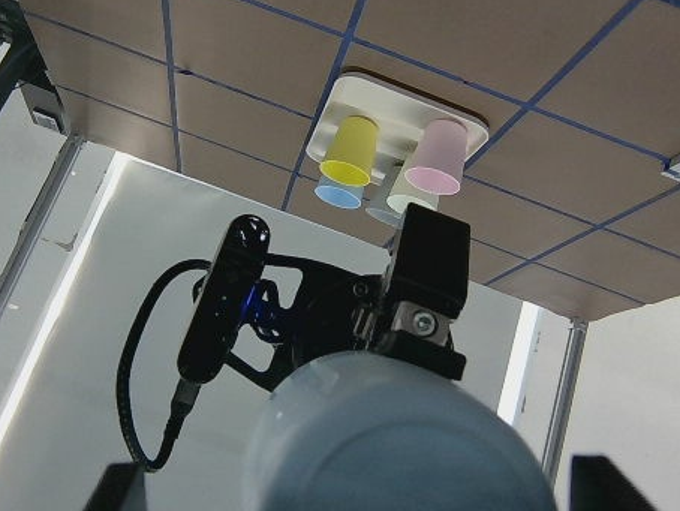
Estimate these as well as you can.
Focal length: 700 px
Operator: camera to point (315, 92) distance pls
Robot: About 98.7 cm
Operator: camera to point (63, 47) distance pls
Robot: About 109.0 cm
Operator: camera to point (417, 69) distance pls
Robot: About 85.9 cm
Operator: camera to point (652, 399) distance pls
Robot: About 277.1 cm
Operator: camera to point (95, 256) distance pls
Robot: About 250.2 cm
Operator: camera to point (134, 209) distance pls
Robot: About 255.6 cm
